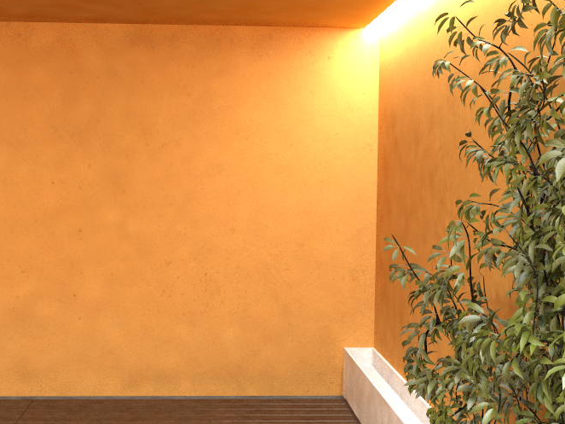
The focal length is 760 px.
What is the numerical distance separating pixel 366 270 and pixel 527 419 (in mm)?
3706

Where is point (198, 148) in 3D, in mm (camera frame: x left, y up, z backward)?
(673, 515, -6054)

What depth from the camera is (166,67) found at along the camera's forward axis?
599 centimetres

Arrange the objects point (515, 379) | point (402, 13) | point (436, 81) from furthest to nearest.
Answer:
point (402, 13) → point (436, 81) → point (515, 379)

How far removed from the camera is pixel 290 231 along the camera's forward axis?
243 inches

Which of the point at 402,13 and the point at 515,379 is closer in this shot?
the point at 515,379

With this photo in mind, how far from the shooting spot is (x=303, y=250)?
6189 mm

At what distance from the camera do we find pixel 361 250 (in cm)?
624

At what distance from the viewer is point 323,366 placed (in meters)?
6.26

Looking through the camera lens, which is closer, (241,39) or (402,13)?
(402,13)

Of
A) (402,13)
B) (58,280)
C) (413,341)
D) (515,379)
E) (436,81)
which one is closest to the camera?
(515,379)

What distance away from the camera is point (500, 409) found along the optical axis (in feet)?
9.70

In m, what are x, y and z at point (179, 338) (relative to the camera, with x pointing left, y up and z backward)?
(0.84, -1.03, -6.12)

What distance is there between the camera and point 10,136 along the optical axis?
19.3 feet

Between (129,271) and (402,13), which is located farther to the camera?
(129,271)

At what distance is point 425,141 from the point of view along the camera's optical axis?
489cm

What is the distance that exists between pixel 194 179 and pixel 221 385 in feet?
5.56

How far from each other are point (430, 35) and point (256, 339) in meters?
2.80

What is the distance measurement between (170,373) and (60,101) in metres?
2.36

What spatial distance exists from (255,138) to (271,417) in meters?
2.17

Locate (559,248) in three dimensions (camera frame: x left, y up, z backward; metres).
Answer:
(-0.74, -0.10, -2.07)

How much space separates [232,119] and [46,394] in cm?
269

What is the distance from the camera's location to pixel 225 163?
6.08 meters
